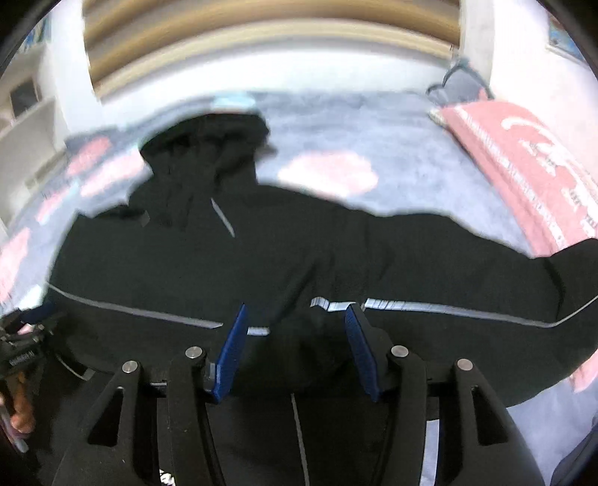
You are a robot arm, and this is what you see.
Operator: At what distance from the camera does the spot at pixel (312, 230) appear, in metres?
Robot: 0.260 m.
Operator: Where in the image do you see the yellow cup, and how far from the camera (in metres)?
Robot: I can't see the yellow cup here.
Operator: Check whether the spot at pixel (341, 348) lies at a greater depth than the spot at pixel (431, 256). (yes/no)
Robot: No.
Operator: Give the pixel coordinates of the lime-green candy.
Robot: There isn't a lime-green candy in this view.
